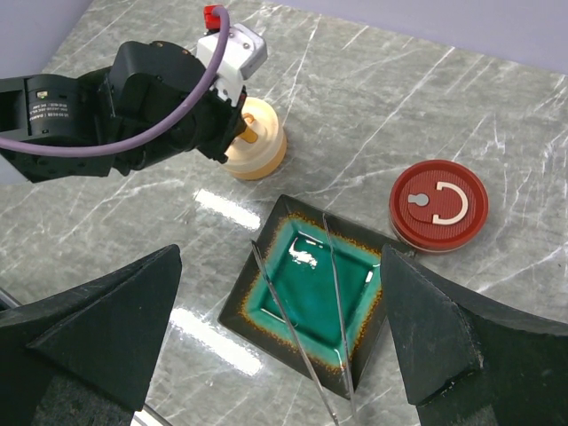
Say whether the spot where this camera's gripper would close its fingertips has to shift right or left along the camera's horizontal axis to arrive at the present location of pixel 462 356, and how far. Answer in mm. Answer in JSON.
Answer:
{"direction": "right", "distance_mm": 43}

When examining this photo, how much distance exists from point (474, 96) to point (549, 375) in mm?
570

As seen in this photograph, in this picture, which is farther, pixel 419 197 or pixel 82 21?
pixel 82 21

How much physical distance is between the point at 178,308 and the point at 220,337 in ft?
0.268

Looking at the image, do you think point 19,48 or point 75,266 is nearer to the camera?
point 75,266

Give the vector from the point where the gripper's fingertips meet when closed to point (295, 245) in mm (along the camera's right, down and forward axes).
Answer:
(12, 31, 359)

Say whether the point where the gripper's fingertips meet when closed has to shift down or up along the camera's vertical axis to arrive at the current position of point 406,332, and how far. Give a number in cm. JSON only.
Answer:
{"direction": "down", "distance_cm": 2.1}

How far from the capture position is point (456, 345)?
7.9cm

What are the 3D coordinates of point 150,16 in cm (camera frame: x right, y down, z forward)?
(-29.8, -41.5, 73.6)

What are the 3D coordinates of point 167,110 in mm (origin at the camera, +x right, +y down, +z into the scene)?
(-105, -85, 295)

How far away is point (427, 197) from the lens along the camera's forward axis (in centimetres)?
43.7

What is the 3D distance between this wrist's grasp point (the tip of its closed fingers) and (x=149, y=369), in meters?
0.064

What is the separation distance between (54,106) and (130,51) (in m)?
0.080

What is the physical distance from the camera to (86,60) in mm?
739

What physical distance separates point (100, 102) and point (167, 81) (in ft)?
0.250

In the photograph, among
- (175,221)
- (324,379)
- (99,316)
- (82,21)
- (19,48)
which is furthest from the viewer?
(82,21)

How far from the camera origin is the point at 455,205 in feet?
1.402

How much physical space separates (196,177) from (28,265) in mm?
344

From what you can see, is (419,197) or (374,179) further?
(374,179)

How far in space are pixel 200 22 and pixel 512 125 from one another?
599 millimetres

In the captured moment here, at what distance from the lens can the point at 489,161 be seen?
0.496 meters

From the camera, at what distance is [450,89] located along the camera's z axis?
0.540 m

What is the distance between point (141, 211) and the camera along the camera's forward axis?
59.6cm

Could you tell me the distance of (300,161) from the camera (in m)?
0.559

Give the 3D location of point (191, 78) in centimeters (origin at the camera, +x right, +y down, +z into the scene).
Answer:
(-8.4, -11.2, 29.3)

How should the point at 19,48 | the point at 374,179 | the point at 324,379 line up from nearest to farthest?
the point at 324,379 < the point at 374,179 < the point at 19,48

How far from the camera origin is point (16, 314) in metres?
0.078
